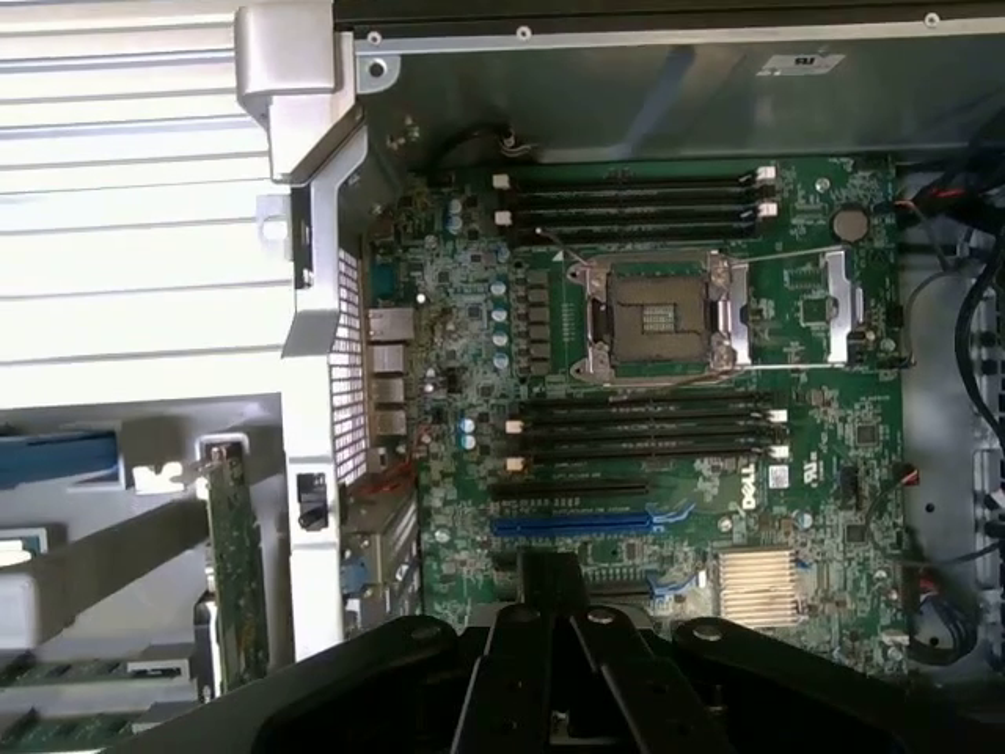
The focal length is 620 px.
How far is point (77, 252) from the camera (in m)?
0.380
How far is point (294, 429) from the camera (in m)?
0.206
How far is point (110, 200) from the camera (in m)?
0.379
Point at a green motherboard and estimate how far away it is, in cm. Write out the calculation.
Position in the image: (716, 478)
Opposite edges: (408, 419), (900, 415)
Size in pixels = sqrt((900 - 408)^2 + (419 - 415)^2) = 492 px
Physical size ≈ 28.5 cm
Distance = focal length * physical size / size in pixels = 620 * 28.5 / 492 = 35.9 cm
